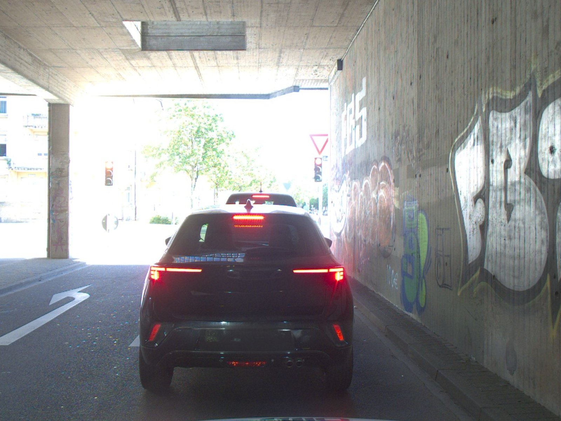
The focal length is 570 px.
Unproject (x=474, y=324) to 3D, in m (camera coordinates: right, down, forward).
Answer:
(1.93, 1.08, 5.66)

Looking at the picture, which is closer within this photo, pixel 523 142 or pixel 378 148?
pixel 523 142

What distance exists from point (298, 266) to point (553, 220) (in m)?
1.92

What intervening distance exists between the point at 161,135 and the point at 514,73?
177 feet

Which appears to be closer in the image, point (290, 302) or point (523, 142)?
point (290, 302)

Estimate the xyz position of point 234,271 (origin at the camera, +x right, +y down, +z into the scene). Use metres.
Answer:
(-0.35, 0.44, 4.23)

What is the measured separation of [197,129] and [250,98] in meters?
38.3

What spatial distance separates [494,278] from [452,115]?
1927mm

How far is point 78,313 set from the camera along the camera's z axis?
809cm

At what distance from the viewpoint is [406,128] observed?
8.17m

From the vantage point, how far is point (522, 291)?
4.68 meters

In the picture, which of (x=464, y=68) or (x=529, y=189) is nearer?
(x=529, y=189)

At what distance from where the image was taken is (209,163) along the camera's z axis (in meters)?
60.3

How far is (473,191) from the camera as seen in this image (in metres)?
5.68

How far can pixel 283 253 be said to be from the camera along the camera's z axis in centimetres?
446

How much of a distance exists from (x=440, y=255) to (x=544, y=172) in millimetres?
2472

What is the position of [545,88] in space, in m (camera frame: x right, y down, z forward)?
(2.01, -0.88, 4.30)

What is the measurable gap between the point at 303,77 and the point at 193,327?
1196cm

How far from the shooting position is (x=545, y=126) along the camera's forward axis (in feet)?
14.2

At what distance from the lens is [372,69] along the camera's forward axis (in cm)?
1042

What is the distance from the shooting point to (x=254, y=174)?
7896cm

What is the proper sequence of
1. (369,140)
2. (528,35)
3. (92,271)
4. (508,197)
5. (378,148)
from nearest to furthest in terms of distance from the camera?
1. (528,35)
2. (508,197)
3. (378,148)
4. (369,140)
5. (92,271)

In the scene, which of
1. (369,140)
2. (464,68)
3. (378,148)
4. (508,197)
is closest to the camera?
(508,197)
